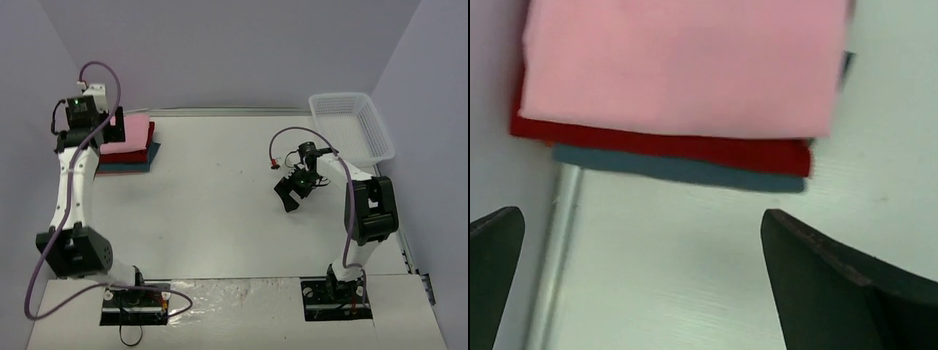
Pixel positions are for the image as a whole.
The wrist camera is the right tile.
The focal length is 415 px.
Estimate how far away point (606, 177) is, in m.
0.44
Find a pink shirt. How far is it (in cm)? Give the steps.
Position in the image: (682, 27)
Edges: (529, 10), (846, 28)
Size in pixels = sqrt((846 - 529)^2 + (28 - 10)^2) = 318 px
True size ≈ 24.5 cm
Distance = focal length * true size / size in pixels = 415 * 24.5 / 318 = 32.0 cm
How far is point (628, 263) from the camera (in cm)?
42.9
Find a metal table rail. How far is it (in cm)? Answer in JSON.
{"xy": [550, 269], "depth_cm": 45.6}
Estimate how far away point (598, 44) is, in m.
0.33
